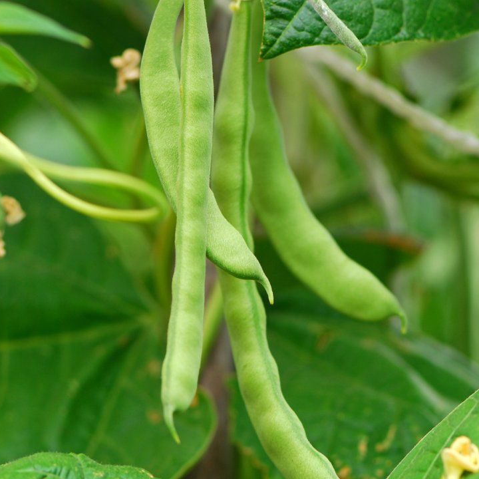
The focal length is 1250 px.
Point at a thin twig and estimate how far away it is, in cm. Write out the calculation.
Position in the image: (362, 151)
Endpoints: (309, 65), (402, 229)
Apparent span = √((402 − 309)² + (229 − 65)²) = 189 px
Actual span ≈ 10.6 cm
Depth = focal length × actual span / apparent span = 1250 × 10.6 / 189 = 70.1 cm
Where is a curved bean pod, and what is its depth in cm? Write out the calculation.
Position in the image: (303, 225)
Endpoints: (255, 66), (362, 319)
Apparent span = √((362 − 255)² + (319 − 66)²) = 275 px
Actual span ≈ 9.7 cm
Depth = focal length × actual span / apparent span = 1250 × 9.7 / 275 = 44.1 cm
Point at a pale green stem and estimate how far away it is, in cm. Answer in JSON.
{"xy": [49, 171], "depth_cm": 47.6}
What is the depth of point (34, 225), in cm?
64.2
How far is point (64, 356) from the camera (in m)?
0.599
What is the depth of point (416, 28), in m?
0.427
